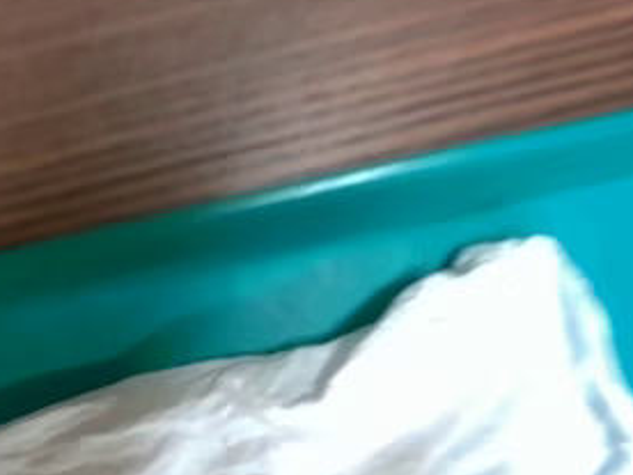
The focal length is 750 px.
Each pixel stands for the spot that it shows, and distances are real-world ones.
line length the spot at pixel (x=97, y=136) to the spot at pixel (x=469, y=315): 9cm
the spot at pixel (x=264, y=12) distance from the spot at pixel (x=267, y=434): 9cm
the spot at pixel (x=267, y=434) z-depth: 15cm
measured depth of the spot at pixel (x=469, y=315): 15cm
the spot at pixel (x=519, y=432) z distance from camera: 15cm
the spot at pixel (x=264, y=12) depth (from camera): 16cm
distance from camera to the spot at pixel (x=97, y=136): 16cm
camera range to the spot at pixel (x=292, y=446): 15cm
